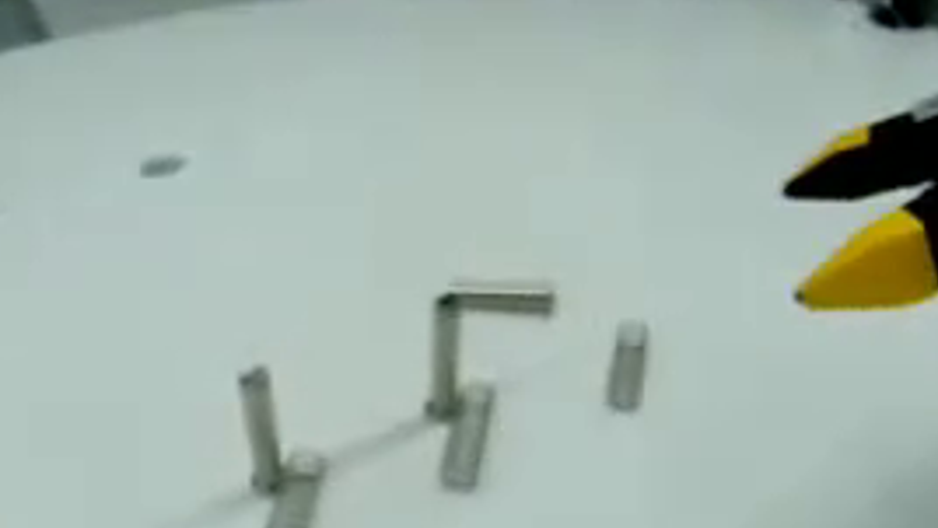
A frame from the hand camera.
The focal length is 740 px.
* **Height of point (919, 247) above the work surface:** 0.128 m.
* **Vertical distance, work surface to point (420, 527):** 0.000 m.
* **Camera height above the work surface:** 0.227 m.
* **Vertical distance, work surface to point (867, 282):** 0.111 m.
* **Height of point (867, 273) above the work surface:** 0.114 m.
